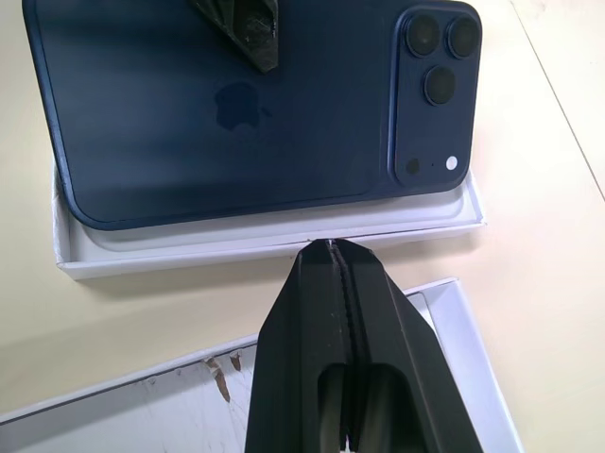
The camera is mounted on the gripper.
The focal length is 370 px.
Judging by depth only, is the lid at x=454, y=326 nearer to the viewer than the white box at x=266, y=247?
no
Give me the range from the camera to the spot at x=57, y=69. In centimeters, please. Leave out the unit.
10.8
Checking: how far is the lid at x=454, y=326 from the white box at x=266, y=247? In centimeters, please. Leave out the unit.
8.8
